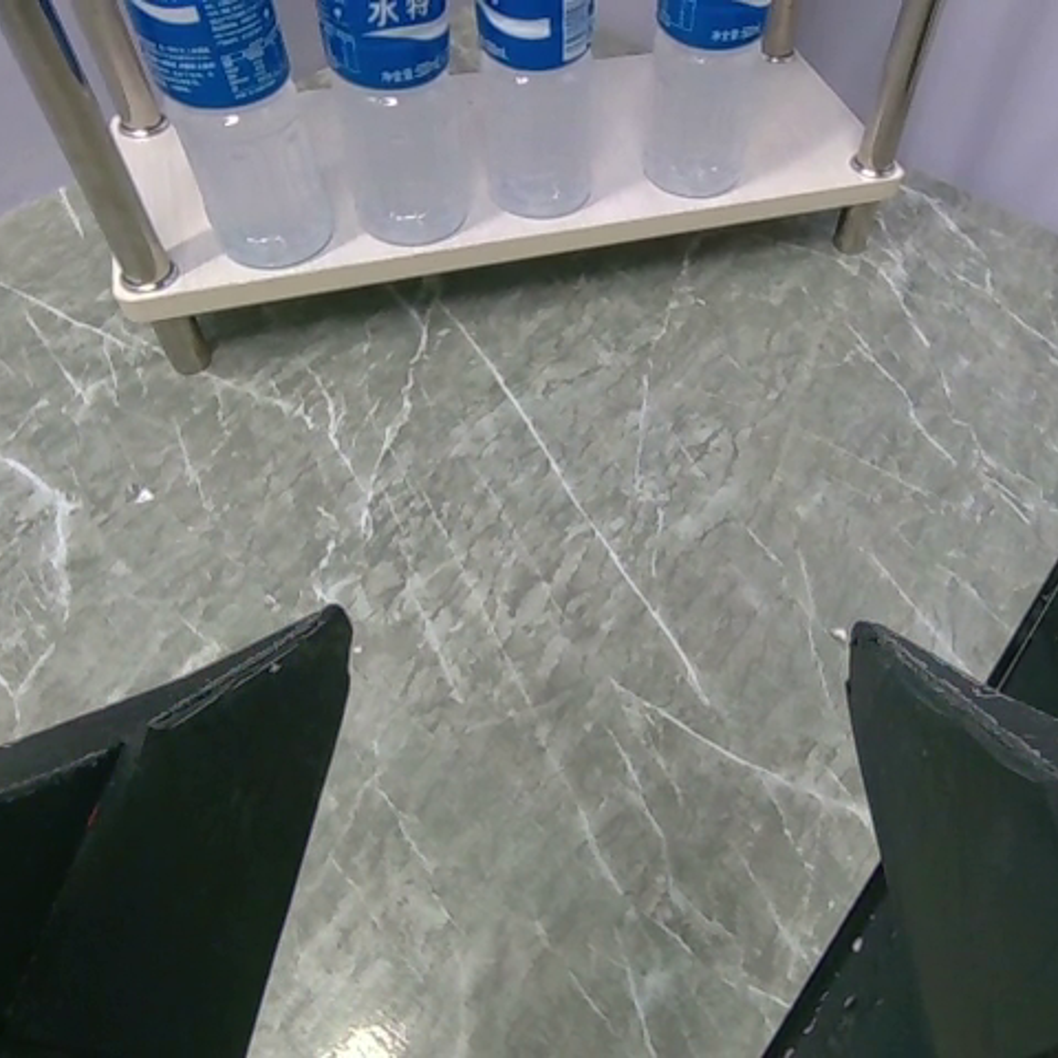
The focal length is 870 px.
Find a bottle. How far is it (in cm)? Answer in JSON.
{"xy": [217, 54], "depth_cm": 39.2}
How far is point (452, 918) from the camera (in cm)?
35.9
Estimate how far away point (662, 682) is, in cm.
42.8
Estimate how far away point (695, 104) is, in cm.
51.0
